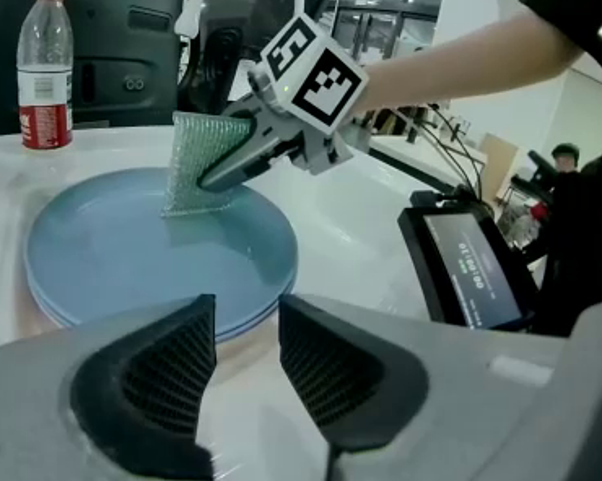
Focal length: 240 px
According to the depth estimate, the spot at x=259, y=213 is 28.0 centimeters from the camera.
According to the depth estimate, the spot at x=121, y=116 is 44.9 centimeters from the camera.
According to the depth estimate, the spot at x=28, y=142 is 15.5 centimeters from the camera.
